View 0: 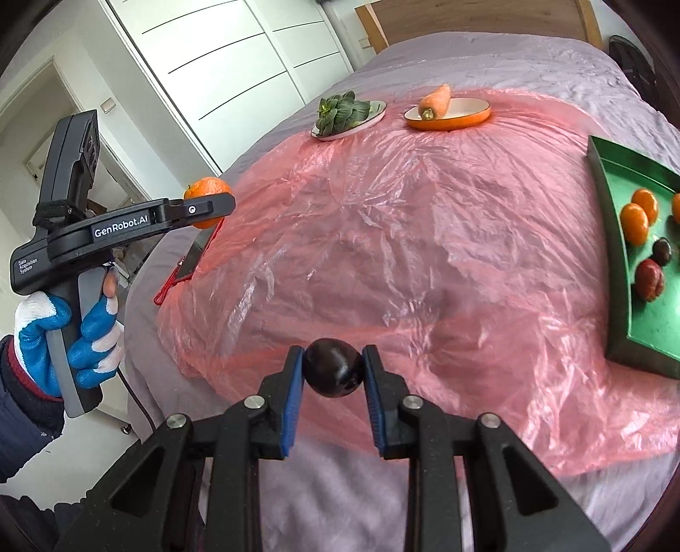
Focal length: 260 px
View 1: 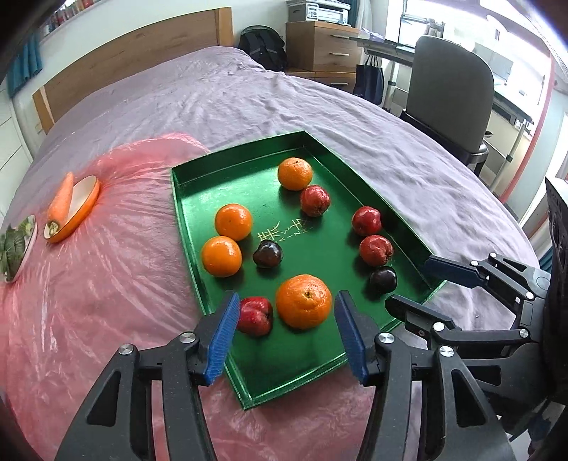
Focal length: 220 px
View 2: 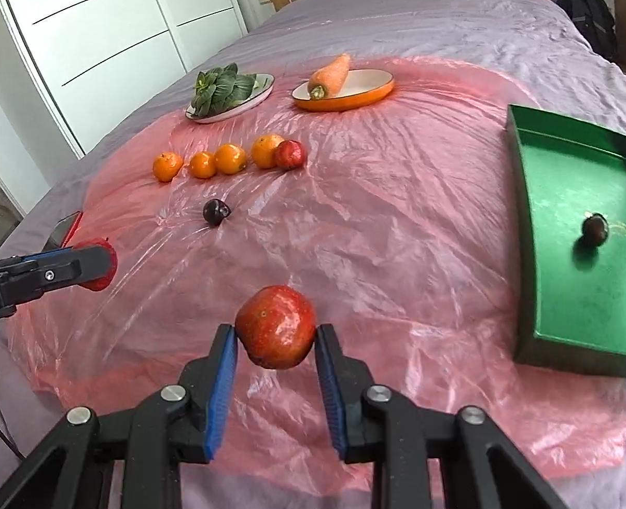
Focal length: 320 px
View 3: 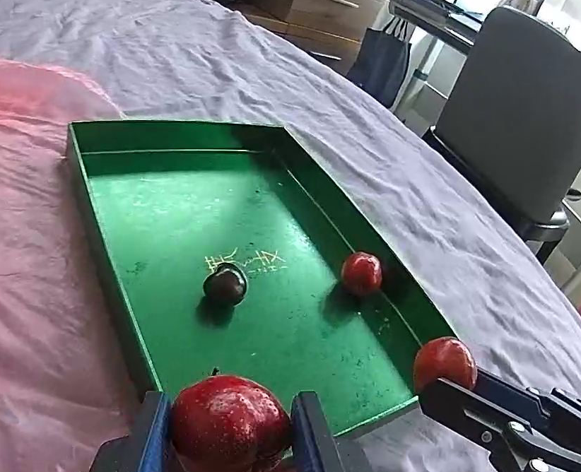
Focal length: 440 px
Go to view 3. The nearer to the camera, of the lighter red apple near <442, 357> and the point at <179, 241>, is the lighter red apple near <442, 357>.
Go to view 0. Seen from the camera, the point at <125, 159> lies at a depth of 106.3cm.
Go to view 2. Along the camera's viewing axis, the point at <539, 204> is 23.4cm out.
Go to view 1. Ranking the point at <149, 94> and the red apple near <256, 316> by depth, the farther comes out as the point at <149, 94>.
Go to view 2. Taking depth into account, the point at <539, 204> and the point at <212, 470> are 32.3cm apart.
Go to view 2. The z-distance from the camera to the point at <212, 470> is 14.9cm.
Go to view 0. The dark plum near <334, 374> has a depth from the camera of 10.2cm.
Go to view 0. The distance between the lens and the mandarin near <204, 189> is 18.0cm.
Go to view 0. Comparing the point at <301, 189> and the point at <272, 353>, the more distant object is the point at <301, 189>.
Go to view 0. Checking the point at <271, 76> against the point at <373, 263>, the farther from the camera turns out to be the point at <271, 76>.
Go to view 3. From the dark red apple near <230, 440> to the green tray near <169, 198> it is 26.6cm.
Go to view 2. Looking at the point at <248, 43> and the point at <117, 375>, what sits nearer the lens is the point at <117, 375>.
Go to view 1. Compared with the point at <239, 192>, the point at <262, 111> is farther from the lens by 17.2cm.
